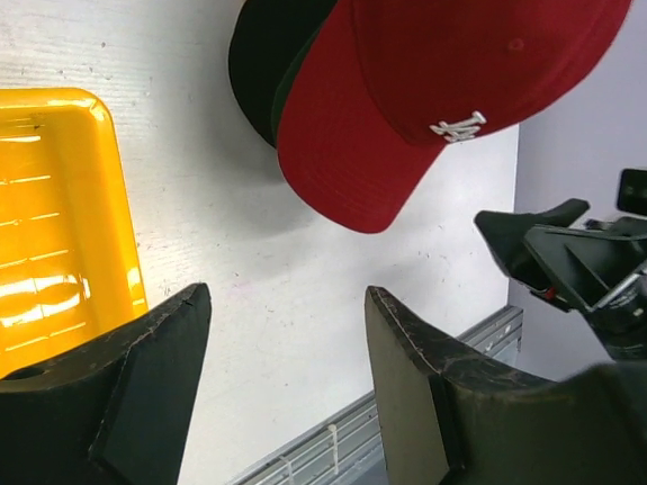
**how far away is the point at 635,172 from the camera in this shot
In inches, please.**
16.4

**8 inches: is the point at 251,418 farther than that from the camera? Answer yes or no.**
Yes.

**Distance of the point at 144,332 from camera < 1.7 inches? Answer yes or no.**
No.

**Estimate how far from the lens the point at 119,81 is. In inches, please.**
11.6

